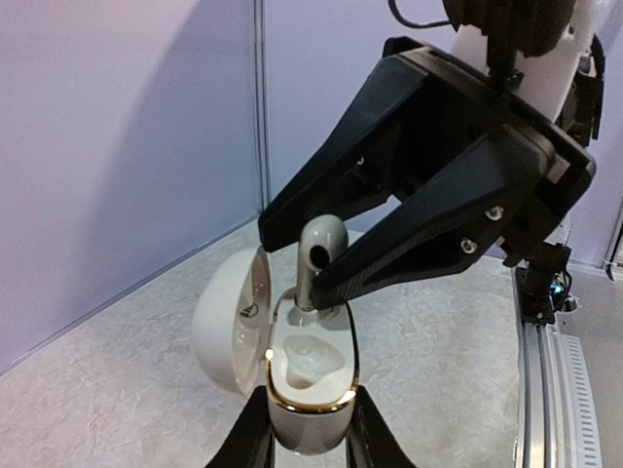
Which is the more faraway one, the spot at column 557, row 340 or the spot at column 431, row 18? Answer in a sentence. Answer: The spot at column 431, row 18 is the farther one.
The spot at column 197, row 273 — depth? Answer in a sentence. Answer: Its depth is about 679 millimeters.
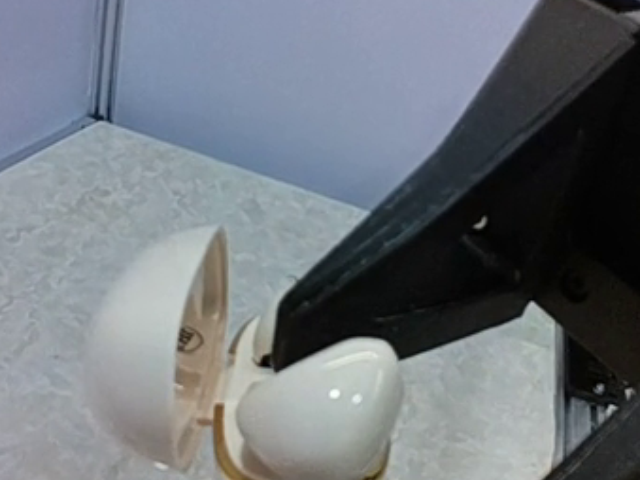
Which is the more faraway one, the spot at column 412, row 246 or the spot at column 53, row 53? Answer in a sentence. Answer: The spot at column 53, row 53 is the farther one.
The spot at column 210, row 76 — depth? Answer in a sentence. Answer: Its depth is about 916 millimeters.
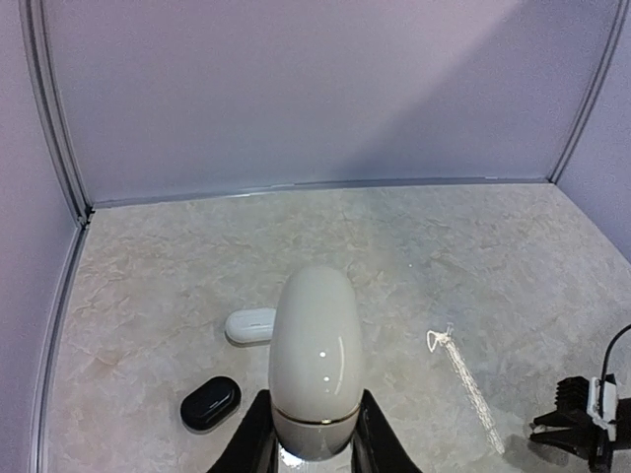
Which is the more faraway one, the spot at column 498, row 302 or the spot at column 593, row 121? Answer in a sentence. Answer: The spot at column 593, row 121 is the farther one.
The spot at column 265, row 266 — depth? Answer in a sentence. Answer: Its depth is about 454 millimeters.
